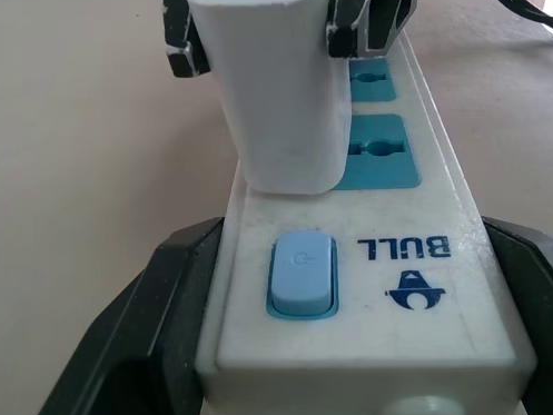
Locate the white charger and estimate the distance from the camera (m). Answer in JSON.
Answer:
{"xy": [278, 76], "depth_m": 0.074}

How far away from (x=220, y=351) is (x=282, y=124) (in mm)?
41

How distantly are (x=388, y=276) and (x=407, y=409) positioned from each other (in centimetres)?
2.3

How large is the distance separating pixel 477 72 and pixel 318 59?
0.527ft

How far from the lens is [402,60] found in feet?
0.49

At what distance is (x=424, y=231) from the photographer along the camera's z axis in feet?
0.29

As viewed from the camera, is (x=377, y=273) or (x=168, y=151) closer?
(x=377, y=273)

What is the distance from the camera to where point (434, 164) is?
0.11 meters

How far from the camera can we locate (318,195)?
98 millimetres

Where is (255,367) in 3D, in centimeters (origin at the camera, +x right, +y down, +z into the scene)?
(-0.3, 2.6, 7.2)

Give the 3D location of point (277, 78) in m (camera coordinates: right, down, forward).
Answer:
(0.000, -0.022, 0.074)

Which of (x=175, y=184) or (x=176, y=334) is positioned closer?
(x=176, y=334)

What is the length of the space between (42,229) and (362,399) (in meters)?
0.11

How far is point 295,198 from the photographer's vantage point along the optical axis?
9.9 centimetres

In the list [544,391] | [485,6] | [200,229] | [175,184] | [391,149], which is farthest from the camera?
[485,6]

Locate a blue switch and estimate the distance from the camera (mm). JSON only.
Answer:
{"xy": [302, 275], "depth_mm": 80}

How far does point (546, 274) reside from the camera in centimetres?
6.9

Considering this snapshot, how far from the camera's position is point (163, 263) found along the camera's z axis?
0.260 feet

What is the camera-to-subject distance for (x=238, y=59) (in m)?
0.07
